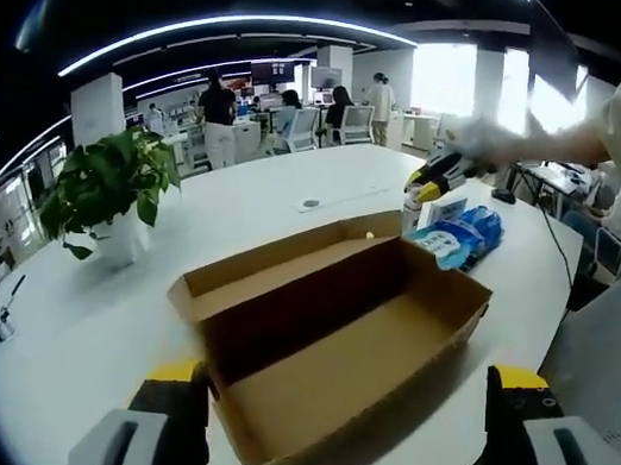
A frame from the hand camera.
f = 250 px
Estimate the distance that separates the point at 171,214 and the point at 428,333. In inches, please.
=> 28.3 inches
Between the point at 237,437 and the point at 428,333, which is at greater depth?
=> the point at 428,333
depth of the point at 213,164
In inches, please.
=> 105.4 inches
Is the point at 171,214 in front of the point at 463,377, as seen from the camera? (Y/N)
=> N
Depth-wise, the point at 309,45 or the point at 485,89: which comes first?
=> the point at 485,89
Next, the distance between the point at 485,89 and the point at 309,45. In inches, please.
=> 172.3 inches
